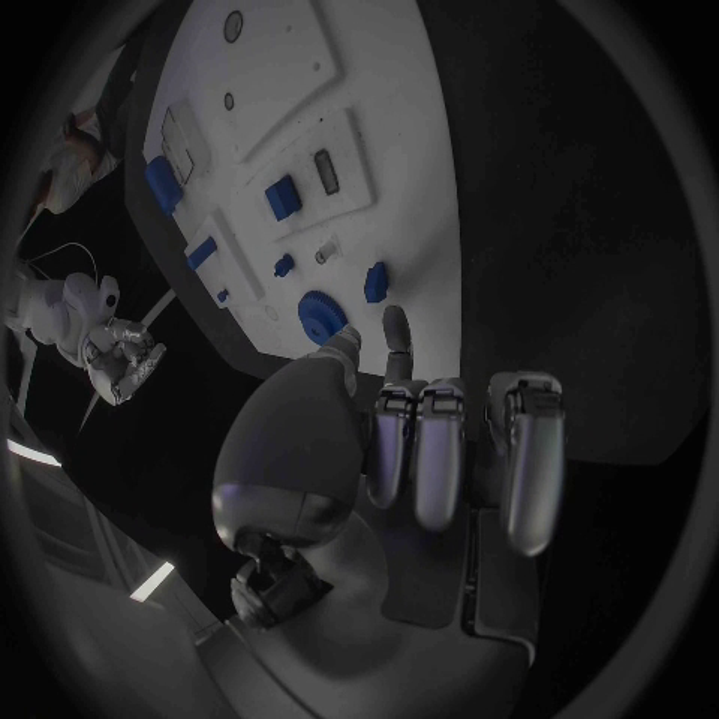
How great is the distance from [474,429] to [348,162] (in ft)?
0.89

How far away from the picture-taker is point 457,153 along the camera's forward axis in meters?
0.08

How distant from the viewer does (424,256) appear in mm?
133

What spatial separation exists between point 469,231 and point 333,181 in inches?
3.67

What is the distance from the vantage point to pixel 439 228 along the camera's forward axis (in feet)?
0.38

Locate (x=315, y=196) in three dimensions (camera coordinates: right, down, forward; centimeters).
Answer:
(-3.4, -9.5, 12.7)

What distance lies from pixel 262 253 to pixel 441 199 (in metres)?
0.19

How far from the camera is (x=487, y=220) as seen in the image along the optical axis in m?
0.10

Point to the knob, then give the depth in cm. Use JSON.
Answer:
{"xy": [319, 315], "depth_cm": 20.9}

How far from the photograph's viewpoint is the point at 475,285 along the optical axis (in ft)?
0.44

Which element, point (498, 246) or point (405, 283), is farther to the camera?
point (405, 283)

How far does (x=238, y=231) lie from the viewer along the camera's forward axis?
192mm

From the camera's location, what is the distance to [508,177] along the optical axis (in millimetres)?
78

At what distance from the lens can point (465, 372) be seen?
0.641 ft

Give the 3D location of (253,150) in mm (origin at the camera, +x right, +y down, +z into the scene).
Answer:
(-86, -135, 114)

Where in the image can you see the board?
(346, 90)

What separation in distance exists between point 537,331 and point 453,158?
123mm

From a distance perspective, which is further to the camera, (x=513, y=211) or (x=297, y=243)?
(x=297, y=243)

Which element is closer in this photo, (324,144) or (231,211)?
(324,144)
